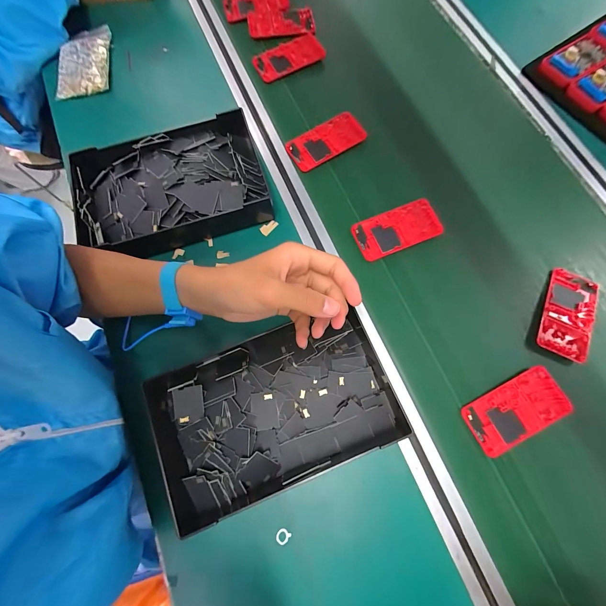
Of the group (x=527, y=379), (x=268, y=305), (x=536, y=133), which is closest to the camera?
(x=268, y=305)

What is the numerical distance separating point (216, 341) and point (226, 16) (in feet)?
2.13

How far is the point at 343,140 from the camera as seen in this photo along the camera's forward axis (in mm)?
446

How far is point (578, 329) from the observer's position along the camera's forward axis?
36.8 cm

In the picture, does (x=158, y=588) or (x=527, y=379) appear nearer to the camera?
(x=527, y=379)

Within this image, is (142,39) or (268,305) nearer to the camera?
(268,305)

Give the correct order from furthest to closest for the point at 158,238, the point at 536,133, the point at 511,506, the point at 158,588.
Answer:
the point at 158,588, the point at 536,133, the point at 158,238, the point at 511,506

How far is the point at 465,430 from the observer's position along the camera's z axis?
1.120 ft

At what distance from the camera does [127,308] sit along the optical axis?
0.32 m

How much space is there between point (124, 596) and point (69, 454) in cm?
56.7

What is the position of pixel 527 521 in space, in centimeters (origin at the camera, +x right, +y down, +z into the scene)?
(25.6, 24.9, 31.9)

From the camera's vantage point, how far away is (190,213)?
375 mm

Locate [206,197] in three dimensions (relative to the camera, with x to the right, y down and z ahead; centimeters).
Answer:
(-13.2, -14.4, 38.1)

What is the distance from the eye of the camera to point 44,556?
8.22 inches

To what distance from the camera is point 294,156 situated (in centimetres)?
44.4

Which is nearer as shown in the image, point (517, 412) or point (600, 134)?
point (517, 412)

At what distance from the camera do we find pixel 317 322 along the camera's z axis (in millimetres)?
275

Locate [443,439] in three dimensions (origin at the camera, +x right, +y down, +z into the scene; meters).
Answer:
(0.176, 0.171, 0.350)

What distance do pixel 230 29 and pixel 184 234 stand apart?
1.480ft

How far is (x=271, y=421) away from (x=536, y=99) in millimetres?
699

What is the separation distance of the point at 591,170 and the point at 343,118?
424mm

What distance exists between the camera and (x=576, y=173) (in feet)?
1.48

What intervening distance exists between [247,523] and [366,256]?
1.215ft
